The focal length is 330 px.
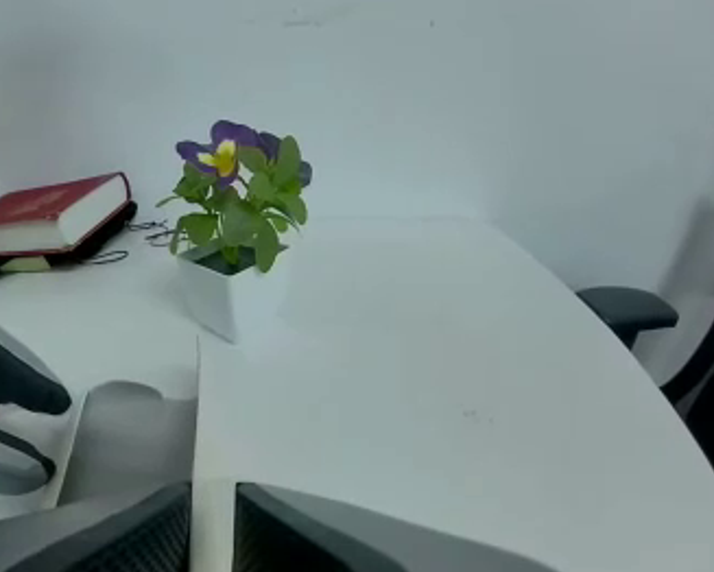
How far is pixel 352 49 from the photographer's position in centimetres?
40.7

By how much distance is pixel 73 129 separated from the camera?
365 millimetres

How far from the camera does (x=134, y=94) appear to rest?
0.371 m

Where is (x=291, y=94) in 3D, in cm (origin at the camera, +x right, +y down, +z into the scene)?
(-7.1, -25.8, 42.1)

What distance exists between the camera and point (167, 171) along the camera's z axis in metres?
0.433

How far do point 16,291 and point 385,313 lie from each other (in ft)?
1.438

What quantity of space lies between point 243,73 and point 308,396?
1.375ft

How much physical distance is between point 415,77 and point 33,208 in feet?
1.765

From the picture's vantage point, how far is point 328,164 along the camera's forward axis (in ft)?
1.562

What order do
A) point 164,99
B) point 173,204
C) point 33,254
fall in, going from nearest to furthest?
point 33,254
point 164,99
point 173,204

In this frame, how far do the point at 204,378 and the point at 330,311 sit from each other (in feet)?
0.415

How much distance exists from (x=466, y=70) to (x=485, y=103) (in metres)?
0.051

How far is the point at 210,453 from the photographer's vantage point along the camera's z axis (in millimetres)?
154

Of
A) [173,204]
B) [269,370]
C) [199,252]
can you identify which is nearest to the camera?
[269,370]

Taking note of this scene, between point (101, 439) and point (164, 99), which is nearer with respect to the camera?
point (101, 439)

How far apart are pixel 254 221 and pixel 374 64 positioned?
34.7 centimetres

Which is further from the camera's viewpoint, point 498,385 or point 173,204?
point 173,204

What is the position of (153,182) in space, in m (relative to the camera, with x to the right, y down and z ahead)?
(-0.297, -0.172, 0.436)

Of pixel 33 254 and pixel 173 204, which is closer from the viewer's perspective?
pixel 33 254

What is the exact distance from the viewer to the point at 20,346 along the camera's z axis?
126mm

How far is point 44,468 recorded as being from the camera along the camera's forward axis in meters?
0.091

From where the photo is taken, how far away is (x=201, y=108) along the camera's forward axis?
40.4cm

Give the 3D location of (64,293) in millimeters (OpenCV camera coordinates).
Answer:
(-321, 0, 272)
